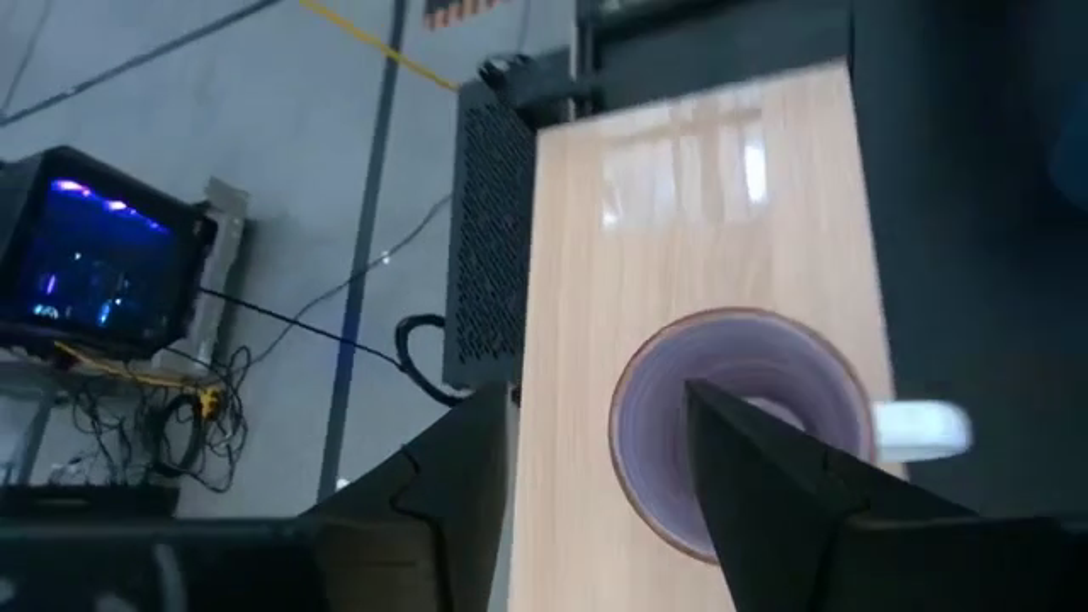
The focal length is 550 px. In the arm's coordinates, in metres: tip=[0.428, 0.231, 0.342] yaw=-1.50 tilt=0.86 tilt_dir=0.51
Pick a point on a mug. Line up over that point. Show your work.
Mug: at (660, 422)
Where the gripper would land: (744, 490)
Gap right in the picture ≈ -0.016 m
Gap up in the picture ≈ 0.018 m
Picture right, in the arm's axes = (cos(yaw), sin(yaw)) = (cos(-1.50), sin(-1.50)) = (0.071, -0.997)
Picture up, in the arm's axes = (-sin(yaw), cos(yaw)) = (0.997, 0.071)
Move = gap right · picture right + gap up · picture up = -0.016 · (0.071, -0.997) + 0.018 · (0.997, 0.071) = (0.017, 0.017) m
Goal = tip + move = (0.428, 0.231) + (0.017, 0.017) = (0.445, 0.248) m
Distance to move = √(0.017² + 0.017²) = 0.024 m
Lined up to begin with (within 0.02 m)? 0.024 ≥ 0.02, so no
